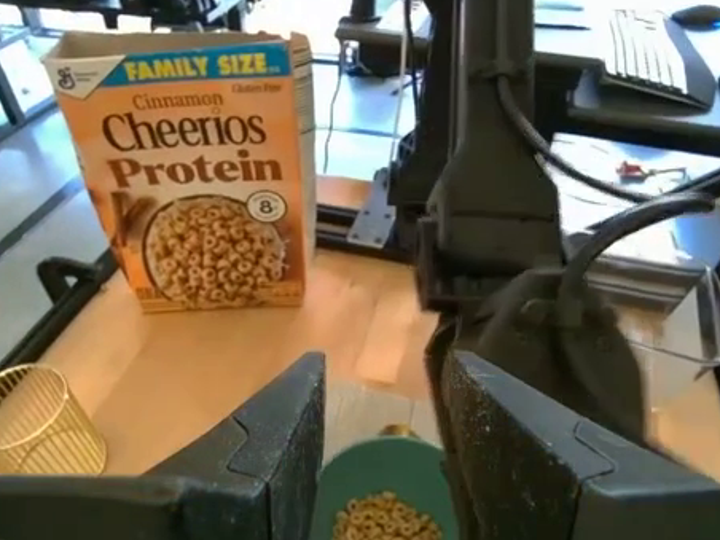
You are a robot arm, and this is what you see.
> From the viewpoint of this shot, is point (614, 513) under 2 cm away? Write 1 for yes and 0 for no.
0
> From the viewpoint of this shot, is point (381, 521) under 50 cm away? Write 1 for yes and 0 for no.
1
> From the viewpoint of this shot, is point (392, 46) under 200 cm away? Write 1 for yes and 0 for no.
1
